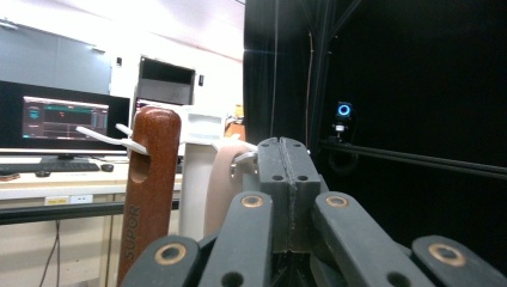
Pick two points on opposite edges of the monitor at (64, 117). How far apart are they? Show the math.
True size ≈ 34.2 cm
Endpoints: (63, 156), (65, 90)
Apparent size = √((65 − 63)² + (156 − 90)²) = 66 px
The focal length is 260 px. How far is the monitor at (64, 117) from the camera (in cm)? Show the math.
Distance = focal length × true size ÷ apparent size = 260 × 34.2 ÷ 66 = 134.7 cm
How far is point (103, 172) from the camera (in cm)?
130.2
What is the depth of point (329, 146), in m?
1.344
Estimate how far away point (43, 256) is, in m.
1.082
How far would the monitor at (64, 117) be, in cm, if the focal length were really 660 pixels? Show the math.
Distance = focal length × true size ÷ apparent size = 660 × 34.2 ÷ 66 = 342.0 cm
